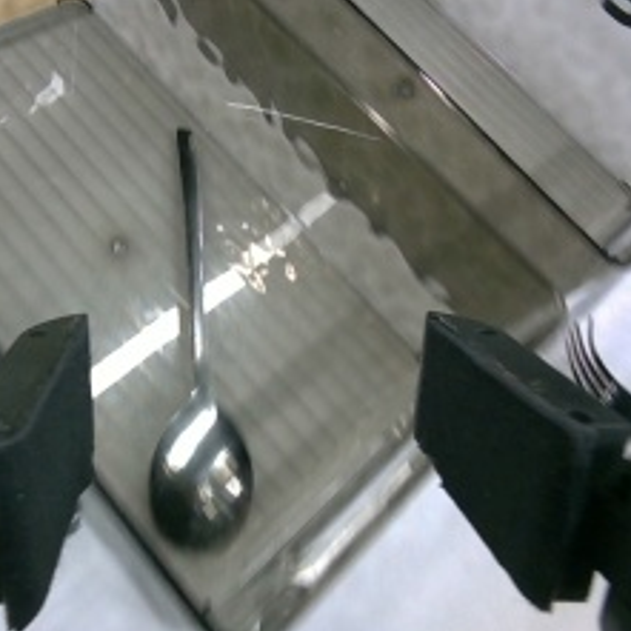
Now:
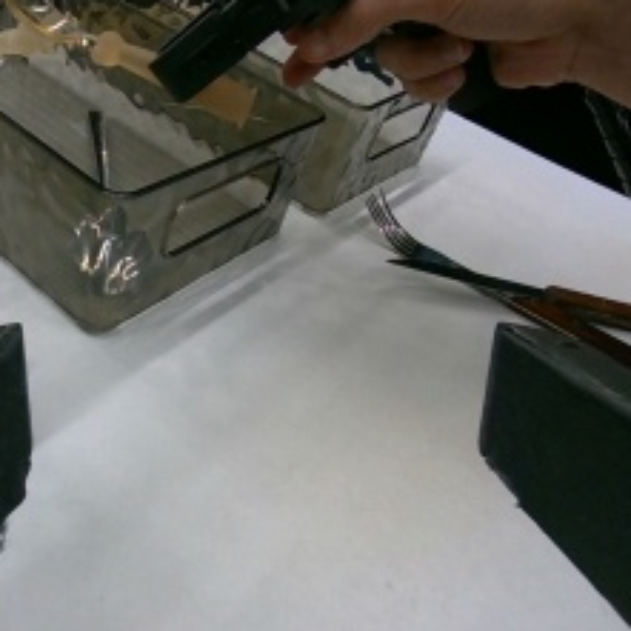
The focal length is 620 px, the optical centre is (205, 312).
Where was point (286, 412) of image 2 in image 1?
out of view
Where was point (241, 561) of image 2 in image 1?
out of view
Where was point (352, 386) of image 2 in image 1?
out of view
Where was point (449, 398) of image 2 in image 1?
out of view
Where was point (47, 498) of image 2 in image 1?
out of view
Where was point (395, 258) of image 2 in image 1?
hidden
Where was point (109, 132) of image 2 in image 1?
[207, 173]
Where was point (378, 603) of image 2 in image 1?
out of view
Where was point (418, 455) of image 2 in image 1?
out of view
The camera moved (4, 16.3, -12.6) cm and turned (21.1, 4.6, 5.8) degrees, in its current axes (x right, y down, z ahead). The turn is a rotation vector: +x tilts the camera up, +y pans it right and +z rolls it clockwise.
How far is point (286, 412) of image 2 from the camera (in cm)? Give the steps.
In image 1: out of view, so can't triangulate
Estimated depth: about 27.1 cm
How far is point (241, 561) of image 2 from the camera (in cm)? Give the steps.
In image 1: out of view, so can't triangulate
Estimated depth: about 21.7 cm
